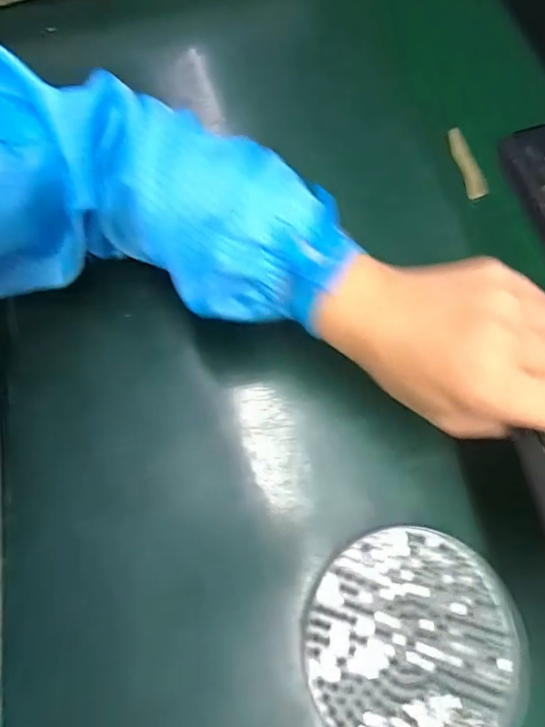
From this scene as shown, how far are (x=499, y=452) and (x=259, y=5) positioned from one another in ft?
1.677

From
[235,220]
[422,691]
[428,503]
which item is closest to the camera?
[235,220]

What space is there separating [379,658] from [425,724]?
1.42 inches

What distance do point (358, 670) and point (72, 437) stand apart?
21.6 cm

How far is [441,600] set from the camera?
31.1 centimetres

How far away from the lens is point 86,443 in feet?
1.186

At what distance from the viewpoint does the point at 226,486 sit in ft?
1.143

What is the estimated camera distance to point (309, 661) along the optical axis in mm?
306

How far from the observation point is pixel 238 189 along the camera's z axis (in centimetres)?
26.8

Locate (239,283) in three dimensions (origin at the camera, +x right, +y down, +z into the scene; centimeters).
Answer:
(-1.6, -4.4, 27.5)

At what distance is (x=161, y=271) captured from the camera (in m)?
0.368

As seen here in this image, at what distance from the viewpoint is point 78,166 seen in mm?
264

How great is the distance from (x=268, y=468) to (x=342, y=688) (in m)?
0.118

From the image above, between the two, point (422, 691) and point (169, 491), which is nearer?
point (422, 691)

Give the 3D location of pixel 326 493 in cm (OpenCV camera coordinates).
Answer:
(3.5, 7.8, 34.2)

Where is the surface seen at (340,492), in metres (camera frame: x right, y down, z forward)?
(0.045, 0.078, 0.343)

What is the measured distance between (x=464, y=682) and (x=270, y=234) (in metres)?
0.258

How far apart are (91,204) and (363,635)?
0.272 meters

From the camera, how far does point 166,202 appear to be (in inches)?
10.79

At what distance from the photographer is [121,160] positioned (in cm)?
27.9

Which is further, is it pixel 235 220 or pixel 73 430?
pixel 73 430

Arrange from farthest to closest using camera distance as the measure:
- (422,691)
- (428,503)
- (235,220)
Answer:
(428,503) > (422,691) > (235,220)

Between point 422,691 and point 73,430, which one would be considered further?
point 73,430
